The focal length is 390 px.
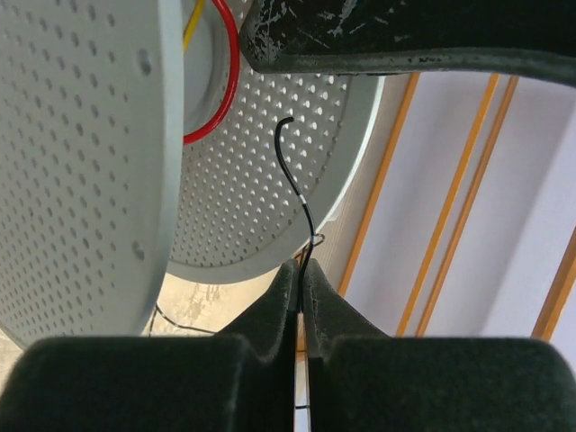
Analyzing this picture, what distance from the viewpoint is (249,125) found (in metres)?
0.125

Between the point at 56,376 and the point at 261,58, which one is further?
the point at 261,58

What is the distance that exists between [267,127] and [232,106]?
0.61 inches

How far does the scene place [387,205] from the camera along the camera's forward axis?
0.610 m

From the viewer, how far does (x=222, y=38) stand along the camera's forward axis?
0.401 ft

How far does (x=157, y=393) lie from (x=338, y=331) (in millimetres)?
52

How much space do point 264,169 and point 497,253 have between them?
52.0 centimetres

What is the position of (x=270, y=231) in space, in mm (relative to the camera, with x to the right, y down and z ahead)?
(-6, 5, 131)

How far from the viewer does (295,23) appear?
9.2 cm

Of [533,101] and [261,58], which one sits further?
[533,101]

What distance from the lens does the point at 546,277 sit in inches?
19.76

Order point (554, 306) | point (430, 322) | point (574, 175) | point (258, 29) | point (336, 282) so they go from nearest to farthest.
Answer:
1. point (258, 29)
2. point (554, 306)
3. point (574, 175)
4. point (430, 322)
5. point (336, 282)

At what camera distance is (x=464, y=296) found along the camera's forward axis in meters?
0.559

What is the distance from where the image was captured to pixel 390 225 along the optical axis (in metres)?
0.604

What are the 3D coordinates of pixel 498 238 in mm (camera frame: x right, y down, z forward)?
(300, 31, 542)

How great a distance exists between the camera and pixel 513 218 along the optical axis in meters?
0.533

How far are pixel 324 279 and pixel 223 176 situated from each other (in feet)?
0.166

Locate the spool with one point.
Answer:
(50,136)
